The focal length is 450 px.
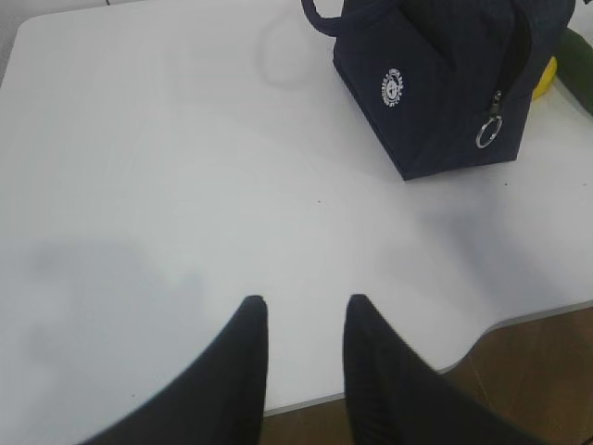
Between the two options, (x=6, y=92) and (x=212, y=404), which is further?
(x=6, y=92)

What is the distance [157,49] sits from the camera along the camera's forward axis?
0.628 m

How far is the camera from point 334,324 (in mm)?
377

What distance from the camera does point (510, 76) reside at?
37.6 cm

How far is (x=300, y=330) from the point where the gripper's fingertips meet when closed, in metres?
0.264

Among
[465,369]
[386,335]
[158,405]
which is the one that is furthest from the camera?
[465,369]

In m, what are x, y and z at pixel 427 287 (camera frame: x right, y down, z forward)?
(0.113, 0.069, 0.394)

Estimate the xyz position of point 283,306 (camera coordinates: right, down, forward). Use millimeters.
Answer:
(-11, 84, 389)

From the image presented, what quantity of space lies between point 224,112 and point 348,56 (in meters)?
0.160

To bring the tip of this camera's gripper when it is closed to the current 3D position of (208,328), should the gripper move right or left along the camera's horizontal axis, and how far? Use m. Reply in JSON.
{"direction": "left", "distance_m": 0.075}

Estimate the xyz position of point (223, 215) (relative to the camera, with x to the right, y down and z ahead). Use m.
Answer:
(-0.072, 0.008, 0.451)

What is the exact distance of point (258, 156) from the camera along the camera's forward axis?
49.8 centimetres

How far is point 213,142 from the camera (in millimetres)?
514

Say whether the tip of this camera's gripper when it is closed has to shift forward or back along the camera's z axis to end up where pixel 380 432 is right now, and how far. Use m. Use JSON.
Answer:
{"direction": "back", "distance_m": 0.042}

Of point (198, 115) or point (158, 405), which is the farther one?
point (198, 115)

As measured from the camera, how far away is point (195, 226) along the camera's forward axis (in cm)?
44.3

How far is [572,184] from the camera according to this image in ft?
1.500

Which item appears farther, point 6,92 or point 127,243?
point 6,92

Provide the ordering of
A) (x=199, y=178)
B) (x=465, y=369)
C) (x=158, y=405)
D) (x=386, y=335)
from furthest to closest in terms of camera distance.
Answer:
(x=199, y=178), (x=465, y=369), (x=386, y=335), (x=158, y=405)

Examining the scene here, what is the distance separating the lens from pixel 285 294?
395mm

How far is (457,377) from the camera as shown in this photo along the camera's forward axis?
35.8 centimetres

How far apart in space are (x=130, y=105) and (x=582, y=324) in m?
0.523

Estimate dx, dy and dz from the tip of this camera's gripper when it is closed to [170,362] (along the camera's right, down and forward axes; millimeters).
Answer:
(-102, 88, 243)

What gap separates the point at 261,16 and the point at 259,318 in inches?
25.31

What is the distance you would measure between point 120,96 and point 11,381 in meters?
0.344

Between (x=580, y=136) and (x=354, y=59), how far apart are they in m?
0.258

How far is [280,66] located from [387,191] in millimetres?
243
